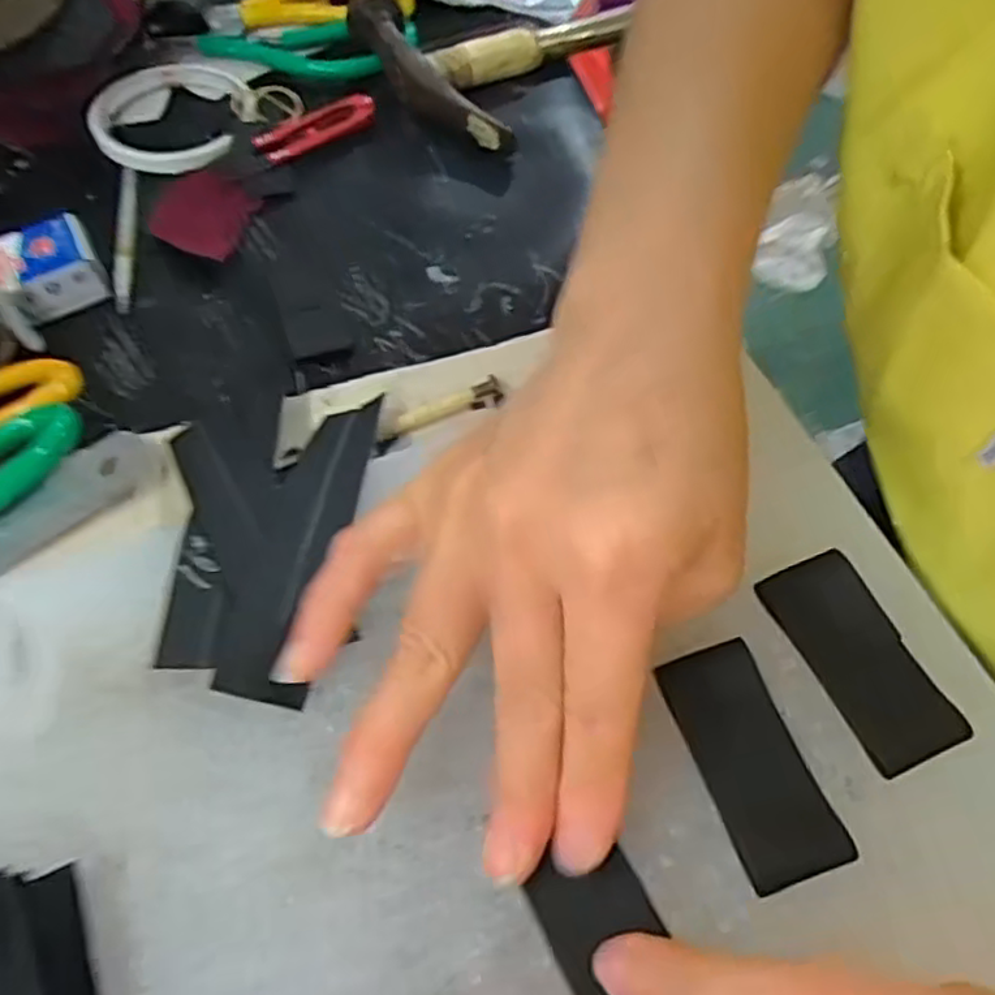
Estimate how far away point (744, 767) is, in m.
0.213
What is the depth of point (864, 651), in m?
0.225
